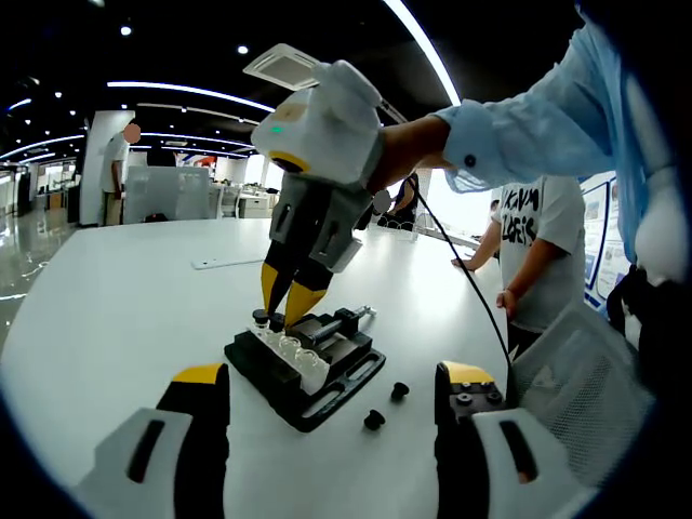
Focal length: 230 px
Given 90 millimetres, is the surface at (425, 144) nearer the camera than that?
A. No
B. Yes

A

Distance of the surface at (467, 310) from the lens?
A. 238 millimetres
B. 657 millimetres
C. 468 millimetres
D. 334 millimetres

C

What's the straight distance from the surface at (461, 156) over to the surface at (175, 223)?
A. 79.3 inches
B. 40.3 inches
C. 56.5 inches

B

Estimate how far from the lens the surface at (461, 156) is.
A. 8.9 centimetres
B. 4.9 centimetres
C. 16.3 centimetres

C

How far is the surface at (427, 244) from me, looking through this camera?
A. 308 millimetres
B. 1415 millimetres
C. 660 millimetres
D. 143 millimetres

B

